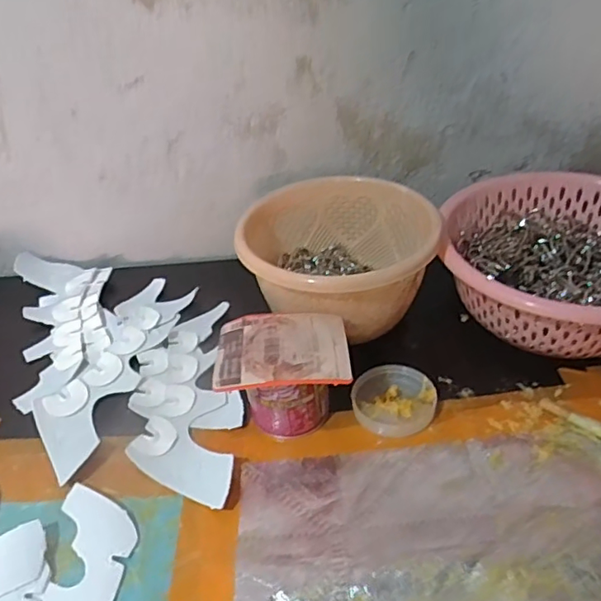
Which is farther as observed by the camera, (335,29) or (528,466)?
(335,29)

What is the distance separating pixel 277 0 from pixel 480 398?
0.375 m

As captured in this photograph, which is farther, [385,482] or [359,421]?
[359,421]

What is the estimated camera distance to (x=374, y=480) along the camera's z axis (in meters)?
0.399

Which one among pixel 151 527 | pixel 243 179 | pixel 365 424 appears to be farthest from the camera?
pixel 243 179

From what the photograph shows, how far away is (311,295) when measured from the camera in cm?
44.7

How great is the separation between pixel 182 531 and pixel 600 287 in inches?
15.98

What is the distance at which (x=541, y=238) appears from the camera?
0.529m

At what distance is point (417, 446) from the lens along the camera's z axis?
16.41 inches

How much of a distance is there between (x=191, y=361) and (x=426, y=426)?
0.211 metres

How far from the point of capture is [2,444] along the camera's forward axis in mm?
444

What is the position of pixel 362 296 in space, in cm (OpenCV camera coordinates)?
(5.0, -0.3, 44.9)

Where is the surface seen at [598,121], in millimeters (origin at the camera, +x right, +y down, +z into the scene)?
(282, -169, 526)

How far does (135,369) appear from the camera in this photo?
19.35 inches

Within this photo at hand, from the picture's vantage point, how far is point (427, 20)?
48.5 centimetres

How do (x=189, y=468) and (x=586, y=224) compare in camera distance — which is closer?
(x=189, y=468)

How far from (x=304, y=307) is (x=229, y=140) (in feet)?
0.679

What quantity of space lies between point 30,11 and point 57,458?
0.377 meters

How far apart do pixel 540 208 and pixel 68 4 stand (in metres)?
0.472

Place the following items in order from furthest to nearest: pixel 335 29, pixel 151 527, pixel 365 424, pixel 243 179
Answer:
pixel 243 179 > pixel 335 29 > pixel 365 424 > pixel 151 527

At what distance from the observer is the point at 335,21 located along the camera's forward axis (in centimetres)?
48.7

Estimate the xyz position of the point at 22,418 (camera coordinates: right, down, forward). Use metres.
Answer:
(-0.230, 0.098, 0.461)

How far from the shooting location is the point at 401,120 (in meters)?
0.538
